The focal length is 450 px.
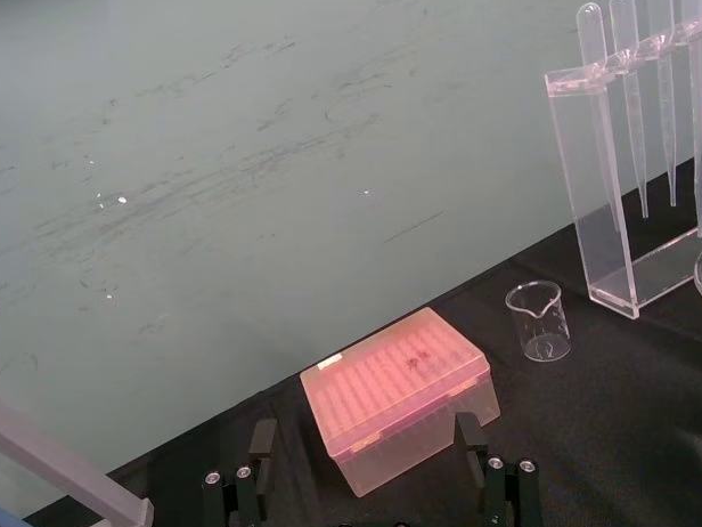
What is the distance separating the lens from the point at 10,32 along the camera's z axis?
0.490 meters

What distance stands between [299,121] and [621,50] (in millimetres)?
407

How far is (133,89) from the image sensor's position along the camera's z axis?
21.16 inches

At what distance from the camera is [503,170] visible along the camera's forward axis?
0.724m

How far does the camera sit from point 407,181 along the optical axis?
2.226 feet

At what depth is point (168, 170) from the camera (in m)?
0.574

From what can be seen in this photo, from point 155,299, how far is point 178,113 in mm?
249

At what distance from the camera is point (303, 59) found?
585 millimetres

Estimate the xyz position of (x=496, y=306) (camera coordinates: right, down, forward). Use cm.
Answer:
(13.5, 4.0, 42.0)

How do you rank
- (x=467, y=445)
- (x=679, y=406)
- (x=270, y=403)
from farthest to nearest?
(x=270, y=403), (x=679, y=406), (x=467, y=445)

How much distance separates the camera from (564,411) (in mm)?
286

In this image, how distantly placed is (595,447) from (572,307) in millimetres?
136

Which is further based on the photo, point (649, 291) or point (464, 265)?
point (464, 265)

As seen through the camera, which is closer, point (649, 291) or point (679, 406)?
point (679, 406)

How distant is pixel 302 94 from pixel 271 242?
206mm

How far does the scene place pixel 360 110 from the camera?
62.6cm

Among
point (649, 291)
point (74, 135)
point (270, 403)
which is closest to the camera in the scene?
point (649, 291)

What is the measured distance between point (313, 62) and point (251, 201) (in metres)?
0.201

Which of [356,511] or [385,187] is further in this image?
[385,187]

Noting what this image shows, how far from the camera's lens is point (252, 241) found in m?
0.634

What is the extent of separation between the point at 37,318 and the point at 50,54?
0.325m

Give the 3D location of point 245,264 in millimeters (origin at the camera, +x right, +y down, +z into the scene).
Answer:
(-149, 1, 641)

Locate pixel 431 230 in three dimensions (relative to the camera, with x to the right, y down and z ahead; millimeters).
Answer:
(127, -51, 715)
